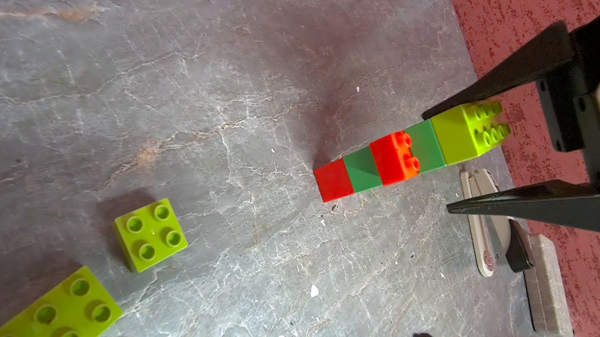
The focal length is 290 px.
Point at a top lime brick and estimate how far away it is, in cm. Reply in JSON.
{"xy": [467, 131], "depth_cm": 17.5}
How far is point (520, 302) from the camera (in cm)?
47.9
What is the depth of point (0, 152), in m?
0.15
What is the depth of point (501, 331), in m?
0.42
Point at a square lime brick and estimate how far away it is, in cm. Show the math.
Position in the image: (148, 230)
Edge pixels: (138, 209), (161, 260)
Size in pixels = √((161 - 138)² + (260 - 209)²) = 56 px
Actual size ≈ 3.1 cm
Distance from the camera = focal length · actual size / size in pixels = 290 · 3.1 / 56 = 16.1 cm
